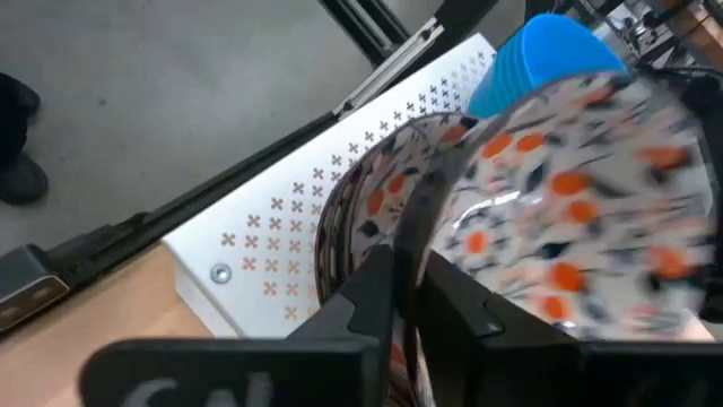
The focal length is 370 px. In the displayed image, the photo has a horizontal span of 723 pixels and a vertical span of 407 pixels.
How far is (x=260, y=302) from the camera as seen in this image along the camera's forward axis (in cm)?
18.2

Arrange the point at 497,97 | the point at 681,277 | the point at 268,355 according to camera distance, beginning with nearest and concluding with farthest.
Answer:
the point at 268,355 → the point at 681,277 → the point at 497,97

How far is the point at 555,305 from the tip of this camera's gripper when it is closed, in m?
0.09

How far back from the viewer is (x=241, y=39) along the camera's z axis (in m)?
1.39

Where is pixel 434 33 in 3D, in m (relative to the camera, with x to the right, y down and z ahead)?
(0.081, -0.193, 0.411)

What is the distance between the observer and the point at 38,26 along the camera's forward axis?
3.577 ft

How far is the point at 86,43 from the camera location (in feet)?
3.72

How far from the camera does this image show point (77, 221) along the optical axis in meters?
0.96

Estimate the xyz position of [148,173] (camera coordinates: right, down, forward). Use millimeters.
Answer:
(-632, -93, 1080)

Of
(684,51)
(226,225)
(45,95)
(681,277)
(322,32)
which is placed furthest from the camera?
(322,32)

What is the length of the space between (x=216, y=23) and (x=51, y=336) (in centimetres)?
138.9

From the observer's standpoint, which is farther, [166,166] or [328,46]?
[328,46]

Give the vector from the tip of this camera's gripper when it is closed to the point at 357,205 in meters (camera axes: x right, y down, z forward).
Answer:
(-0.012, -0.018, 0.026)

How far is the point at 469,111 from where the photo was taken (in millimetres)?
287

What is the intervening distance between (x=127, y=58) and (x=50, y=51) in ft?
0.63

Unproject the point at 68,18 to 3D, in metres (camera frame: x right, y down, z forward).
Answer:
(-0.919, -0.583, 1.136)

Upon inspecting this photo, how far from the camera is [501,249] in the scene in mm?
156

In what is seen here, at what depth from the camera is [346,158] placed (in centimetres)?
23.4

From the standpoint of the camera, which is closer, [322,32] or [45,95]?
[45,95]

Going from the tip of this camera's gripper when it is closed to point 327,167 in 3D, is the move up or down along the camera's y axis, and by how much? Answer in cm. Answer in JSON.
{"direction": "up", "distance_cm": 4.1}

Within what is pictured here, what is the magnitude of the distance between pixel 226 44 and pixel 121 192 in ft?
2.20

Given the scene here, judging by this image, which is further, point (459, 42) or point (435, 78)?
point (459, 42)

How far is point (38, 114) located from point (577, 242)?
1.33 m

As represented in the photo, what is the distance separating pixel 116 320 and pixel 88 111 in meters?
1.06

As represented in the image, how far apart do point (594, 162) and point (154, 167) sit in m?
1.19

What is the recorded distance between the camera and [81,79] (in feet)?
3.59

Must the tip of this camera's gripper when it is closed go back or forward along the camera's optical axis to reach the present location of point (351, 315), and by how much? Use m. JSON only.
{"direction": "back", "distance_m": 0.046}
